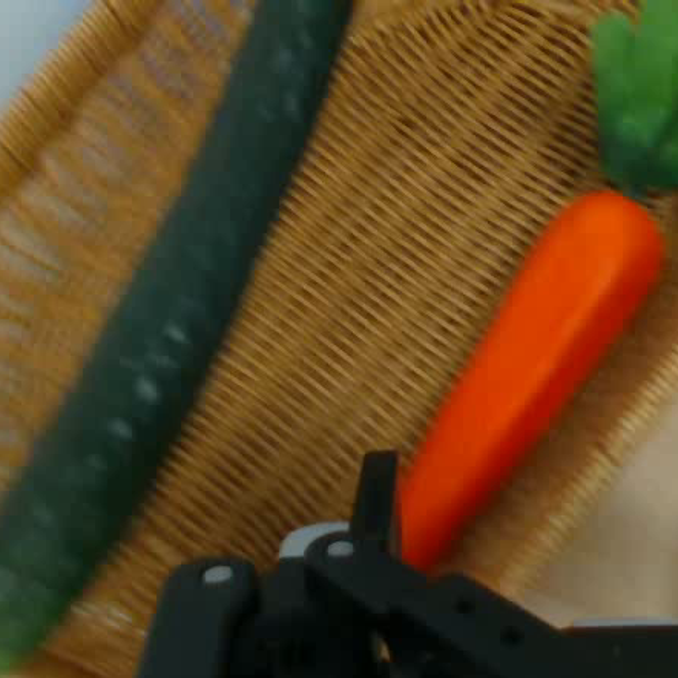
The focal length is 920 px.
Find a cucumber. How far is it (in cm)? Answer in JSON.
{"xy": [161, 352], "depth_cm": 29.5}
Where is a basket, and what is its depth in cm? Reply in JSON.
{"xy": [419, 198], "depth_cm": 38.4}
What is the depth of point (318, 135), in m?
0.401
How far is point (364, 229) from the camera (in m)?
0.386
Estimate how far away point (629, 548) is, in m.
0.337
